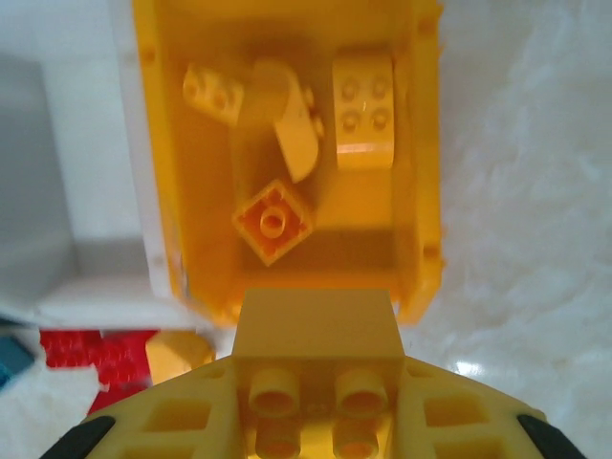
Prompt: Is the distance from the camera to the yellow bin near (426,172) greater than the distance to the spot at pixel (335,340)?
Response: Yes

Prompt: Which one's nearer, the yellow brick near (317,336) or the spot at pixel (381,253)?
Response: The yellow brick near (317,336)

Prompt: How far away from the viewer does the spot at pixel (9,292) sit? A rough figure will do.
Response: Approximately 21 centimeters

